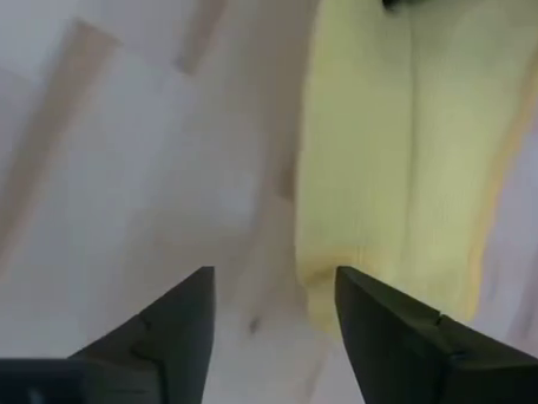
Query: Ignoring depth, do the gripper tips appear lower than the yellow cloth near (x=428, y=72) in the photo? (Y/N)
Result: Y
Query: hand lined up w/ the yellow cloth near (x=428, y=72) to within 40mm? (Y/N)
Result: N
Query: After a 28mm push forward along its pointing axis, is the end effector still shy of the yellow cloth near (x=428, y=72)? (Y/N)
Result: Y
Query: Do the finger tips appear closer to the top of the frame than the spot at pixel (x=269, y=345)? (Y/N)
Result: Y
